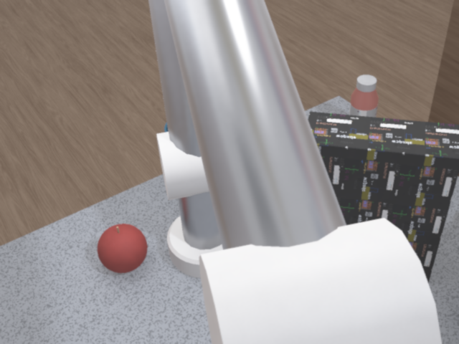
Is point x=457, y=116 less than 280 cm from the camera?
Yes
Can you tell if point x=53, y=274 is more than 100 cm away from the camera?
No
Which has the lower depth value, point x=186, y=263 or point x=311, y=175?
That's point x=311, y=175.
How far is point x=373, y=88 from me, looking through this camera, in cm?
Depth: 93.6 cm.
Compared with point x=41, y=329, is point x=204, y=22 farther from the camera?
No
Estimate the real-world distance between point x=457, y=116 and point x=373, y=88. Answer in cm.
About 41.7 cm, straight-line.
